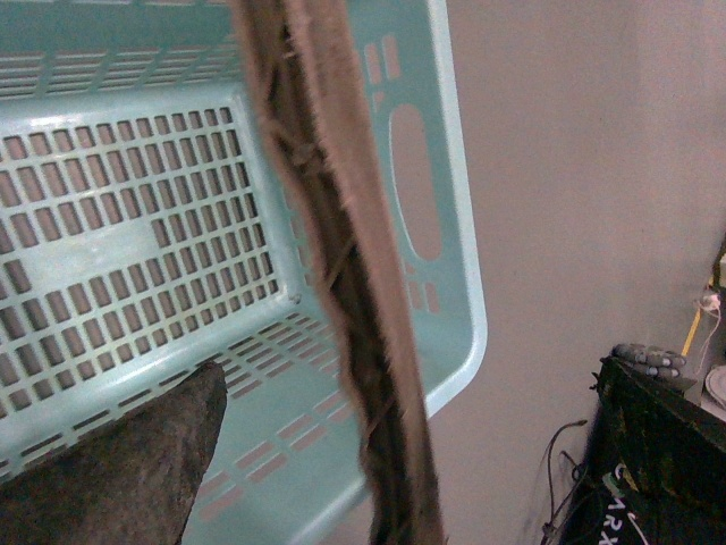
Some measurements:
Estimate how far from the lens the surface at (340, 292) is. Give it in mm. 82mm
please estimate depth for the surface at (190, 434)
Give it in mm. 81mm
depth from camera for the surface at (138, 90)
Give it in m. 0.318m
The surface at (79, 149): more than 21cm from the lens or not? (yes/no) Yes
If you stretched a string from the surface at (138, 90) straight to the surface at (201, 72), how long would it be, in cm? 4.6cm
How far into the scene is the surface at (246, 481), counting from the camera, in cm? 24.8cm
